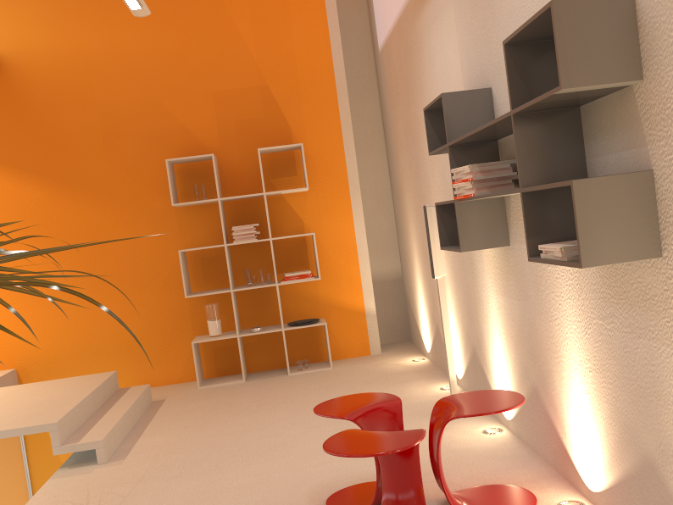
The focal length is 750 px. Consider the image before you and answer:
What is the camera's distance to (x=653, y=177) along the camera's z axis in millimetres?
2208

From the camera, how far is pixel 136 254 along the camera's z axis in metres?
6.87

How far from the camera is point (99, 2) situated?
6.78 metres

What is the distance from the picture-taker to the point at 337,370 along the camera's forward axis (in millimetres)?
6536

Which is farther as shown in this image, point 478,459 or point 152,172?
point 152,172

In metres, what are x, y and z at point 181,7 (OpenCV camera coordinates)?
(-1.39, -2.21, 6.84)

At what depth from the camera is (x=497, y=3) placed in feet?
11.3

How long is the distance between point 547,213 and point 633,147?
0.44 m

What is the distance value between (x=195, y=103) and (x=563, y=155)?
4.80m

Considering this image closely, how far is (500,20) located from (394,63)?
2.92 metres

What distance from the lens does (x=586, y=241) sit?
2198 mm

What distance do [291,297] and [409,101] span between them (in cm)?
220

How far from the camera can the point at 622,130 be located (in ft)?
7.77

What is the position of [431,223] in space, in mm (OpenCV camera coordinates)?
(568, -175, 4500)

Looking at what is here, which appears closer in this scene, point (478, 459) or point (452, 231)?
point (478, 459)

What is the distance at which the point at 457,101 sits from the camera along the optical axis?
3682 mm

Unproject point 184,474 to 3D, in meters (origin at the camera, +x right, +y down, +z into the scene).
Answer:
(-0.85, 1.24, 4.20)

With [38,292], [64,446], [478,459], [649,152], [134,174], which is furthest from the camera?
[134,174]

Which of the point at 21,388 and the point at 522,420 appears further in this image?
the point at 21,388

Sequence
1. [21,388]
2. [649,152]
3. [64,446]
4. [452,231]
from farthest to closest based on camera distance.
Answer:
[21,388] → [64,446] → [452,231] → [649,152]

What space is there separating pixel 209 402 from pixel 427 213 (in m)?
2.57

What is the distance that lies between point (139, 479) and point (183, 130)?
11.7 ft

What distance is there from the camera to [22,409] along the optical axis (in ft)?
16.9
